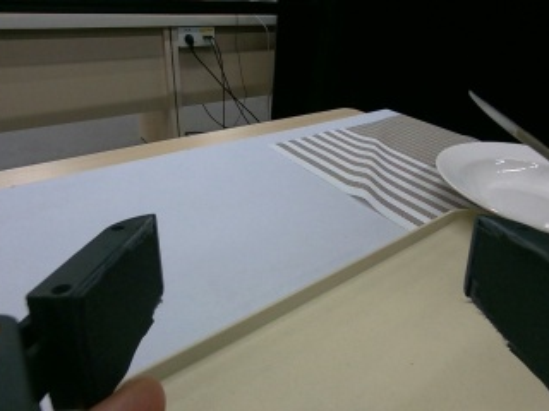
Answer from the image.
the plate located at [520, 184] observed depth = 42.6 cm
camera proximity the spot at [57, 72] vs the striped mat located at [381, 161] = the striped mat located at [381, 161]
the spot at [62, 190] rearward offset from the spot at [388, 345] = 15.5 cm
farthest of the spot at [302, 343] and the spot at [98, 91] = the spot at [98, 91]
the spot at [390, 269] or the spot at [398, 209] farther away = the spot at [398, 209]
true distance the spot at [388, 345] to the striped mat located at [381, 161] = 30.2 cm
